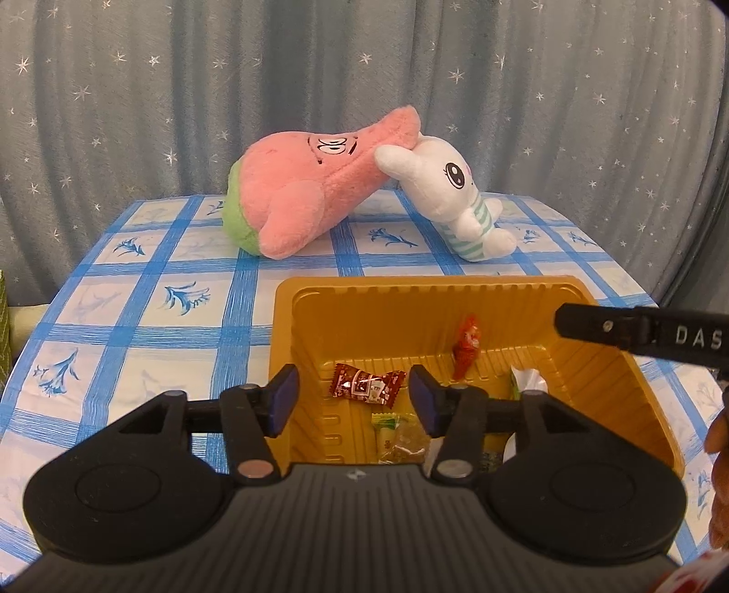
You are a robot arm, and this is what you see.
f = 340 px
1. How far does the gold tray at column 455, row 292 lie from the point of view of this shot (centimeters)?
25.3 centimeters
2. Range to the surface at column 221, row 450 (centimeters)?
20.2 centimeters
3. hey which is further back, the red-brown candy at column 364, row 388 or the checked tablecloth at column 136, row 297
the checked tablecloth
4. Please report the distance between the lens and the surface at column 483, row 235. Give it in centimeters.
36.5 centimeters
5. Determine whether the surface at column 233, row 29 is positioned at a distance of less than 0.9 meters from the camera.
yes
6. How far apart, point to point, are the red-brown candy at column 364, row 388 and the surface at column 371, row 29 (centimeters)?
47.4 centimeters
